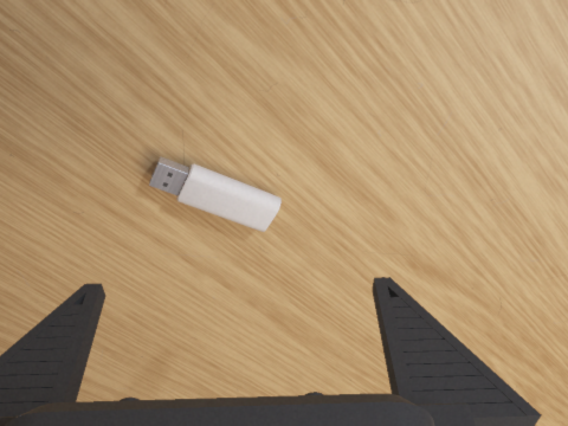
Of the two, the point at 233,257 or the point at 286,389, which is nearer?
the point at 233,257

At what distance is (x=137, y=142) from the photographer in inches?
7.75

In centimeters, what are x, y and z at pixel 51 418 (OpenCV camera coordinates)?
(-3.9, 3.4, 8.7)

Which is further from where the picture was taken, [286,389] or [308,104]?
[286,389]

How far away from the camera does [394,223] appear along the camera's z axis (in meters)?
0.23

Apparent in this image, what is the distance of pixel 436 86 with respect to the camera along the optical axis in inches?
7.23

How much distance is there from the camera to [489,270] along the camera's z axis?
0.24 meters

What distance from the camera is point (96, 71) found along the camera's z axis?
178mm

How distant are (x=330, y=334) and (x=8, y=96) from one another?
18.5cm

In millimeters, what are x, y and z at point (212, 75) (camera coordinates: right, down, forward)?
(-25, -48, 180)

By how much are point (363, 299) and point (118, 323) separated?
0.12 meters

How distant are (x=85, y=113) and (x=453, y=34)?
0.13 metres

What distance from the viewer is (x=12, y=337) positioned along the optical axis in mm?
273

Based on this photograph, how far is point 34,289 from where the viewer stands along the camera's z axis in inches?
9.81

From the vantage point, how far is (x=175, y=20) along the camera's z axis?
167mm

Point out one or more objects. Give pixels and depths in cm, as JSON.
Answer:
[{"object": "USB stick", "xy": [215, 193], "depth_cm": 20.2}]

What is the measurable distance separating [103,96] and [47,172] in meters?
0.04
